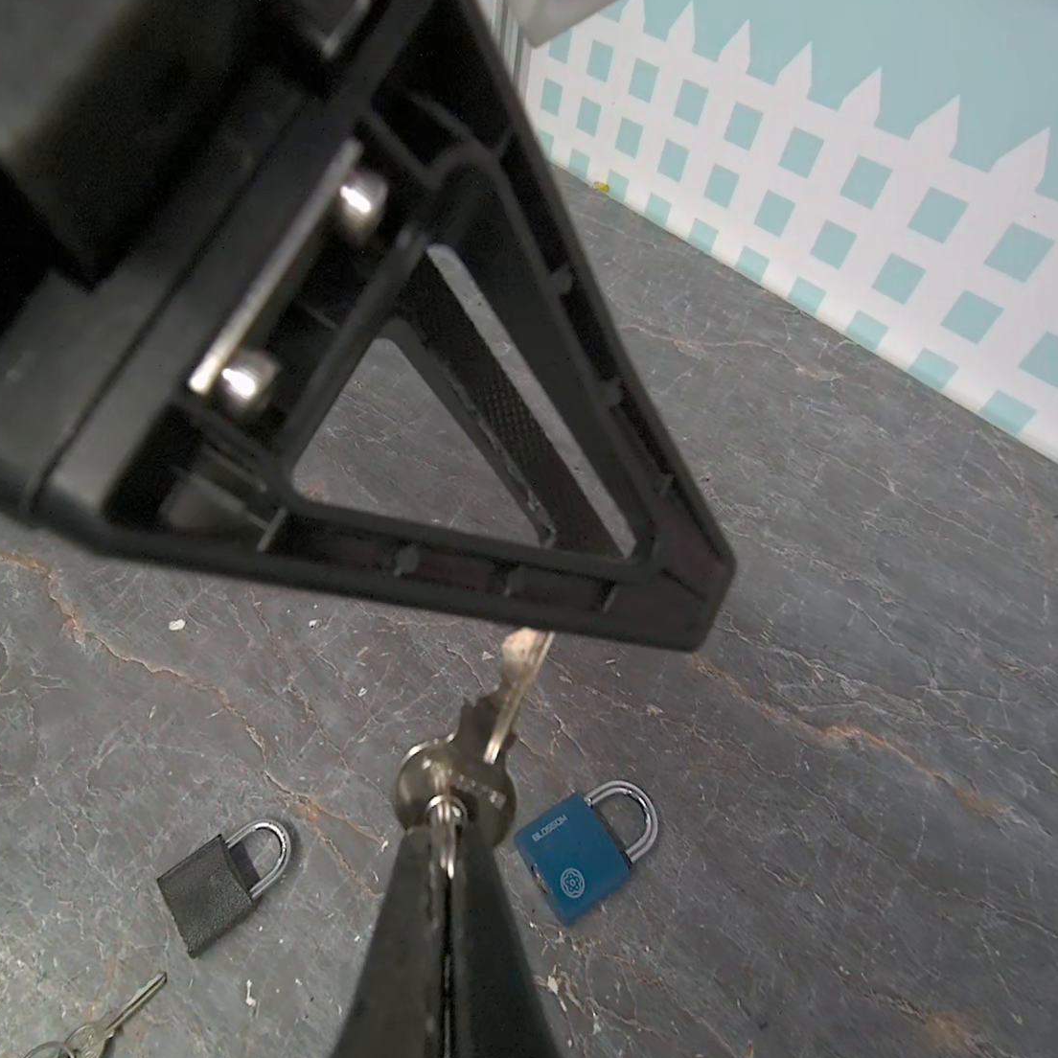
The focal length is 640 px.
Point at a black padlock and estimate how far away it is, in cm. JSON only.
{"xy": [209, 885], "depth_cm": 26.1}
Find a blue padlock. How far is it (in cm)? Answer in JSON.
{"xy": [580, 865], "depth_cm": 27.1}
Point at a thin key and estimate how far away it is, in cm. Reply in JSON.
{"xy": [94, 1033], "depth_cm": 23.9}
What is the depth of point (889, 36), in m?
0.476
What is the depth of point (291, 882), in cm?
27.5
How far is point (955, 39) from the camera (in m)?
0.448
